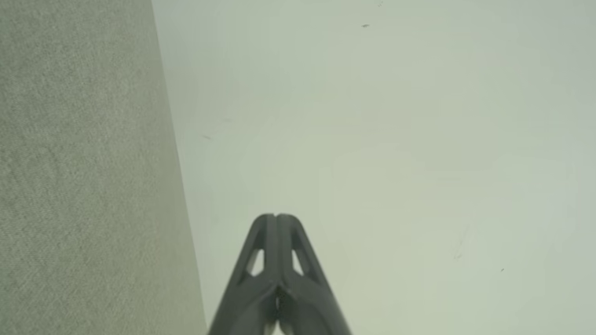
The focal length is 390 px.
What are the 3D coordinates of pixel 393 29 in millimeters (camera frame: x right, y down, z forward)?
(125, -180, 537)

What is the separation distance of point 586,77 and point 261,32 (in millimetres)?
435

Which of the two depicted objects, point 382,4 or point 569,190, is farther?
point 569,190

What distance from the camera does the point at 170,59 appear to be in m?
0.573

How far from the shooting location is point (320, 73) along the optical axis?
55.9 cm

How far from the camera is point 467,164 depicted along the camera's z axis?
59.6 cm

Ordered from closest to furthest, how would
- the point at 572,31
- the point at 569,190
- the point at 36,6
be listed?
the point at 36,6 → the point at 572,31 → the point at 569,190

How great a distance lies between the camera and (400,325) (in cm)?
71.5

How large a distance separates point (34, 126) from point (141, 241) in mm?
158

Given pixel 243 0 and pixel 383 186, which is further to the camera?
pixel 383 186

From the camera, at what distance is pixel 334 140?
1.927 ft

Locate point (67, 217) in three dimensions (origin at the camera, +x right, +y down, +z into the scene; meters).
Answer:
(-0.131, 0.028, 0.203)

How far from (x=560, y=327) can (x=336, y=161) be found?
53.7 centimetres

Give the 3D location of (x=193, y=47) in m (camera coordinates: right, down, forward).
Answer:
(-0.153, -0.176, 0.572)

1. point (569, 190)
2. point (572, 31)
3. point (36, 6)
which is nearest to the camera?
point (36, 6)

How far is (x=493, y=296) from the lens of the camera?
686mm

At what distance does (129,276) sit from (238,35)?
0.394 metres

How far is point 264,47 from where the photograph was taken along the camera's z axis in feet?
1.872

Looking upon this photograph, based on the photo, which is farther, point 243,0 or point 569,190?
point 569,190

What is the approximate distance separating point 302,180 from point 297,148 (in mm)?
54

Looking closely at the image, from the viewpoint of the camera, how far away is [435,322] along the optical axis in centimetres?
71.1

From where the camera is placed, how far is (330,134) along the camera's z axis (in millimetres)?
584

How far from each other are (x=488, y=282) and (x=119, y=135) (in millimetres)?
654
